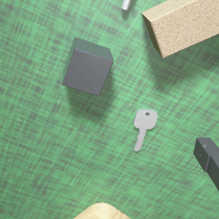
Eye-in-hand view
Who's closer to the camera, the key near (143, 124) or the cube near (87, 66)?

The cube

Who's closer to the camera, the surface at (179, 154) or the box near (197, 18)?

The box near (197, 18)

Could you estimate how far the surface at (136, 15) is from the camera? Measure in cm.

22.2 cm

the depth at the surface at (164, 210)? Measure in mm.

337 mm

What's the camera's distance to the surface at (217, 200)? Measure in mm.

336 mm

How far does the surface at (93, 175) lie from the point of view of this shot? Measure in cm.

30.0 cm

